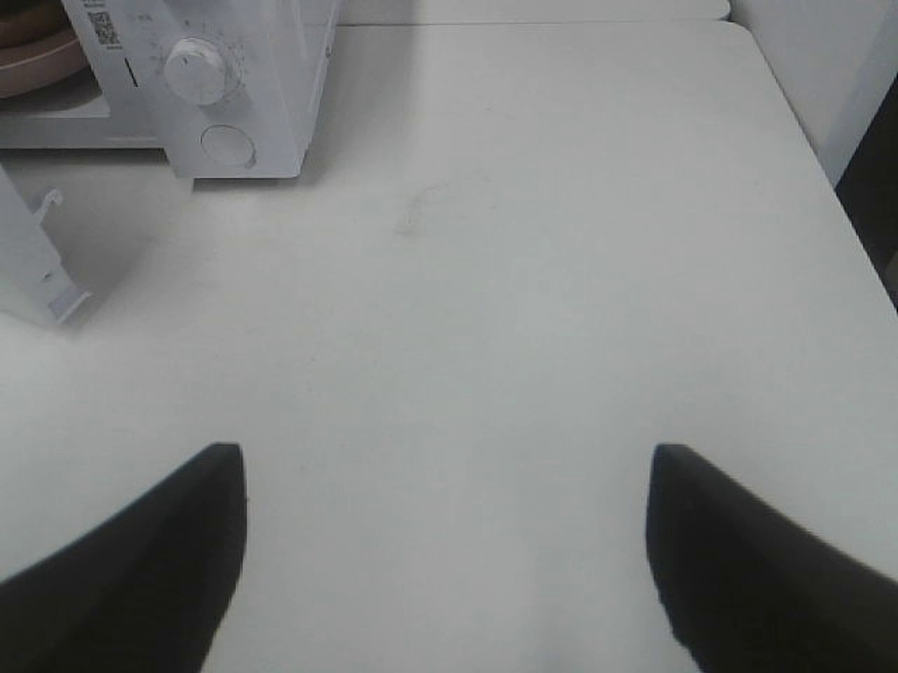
Query: How broad is the round button at pixel column 229, row 146 (metres)? Answer in a sentence.
Result: The real width of the round button at pixel column 229, row 146 is roughly 0.035 meters.
Query: How wide should I open the fingers to get around the knob at pixel column 198, row 70 (metres)? Answer in a sentence.
Result: The real-world width of the knob at pixel column 198, row 70 is close to 0.040 meters.
Query: depth of the knob at pixel column 198, row 70
(Unit: metres) Answer in a sentence.
Result: Along the camera's viewing axis, the knob at pixel column 198, row 70 is 0.431 meters out.
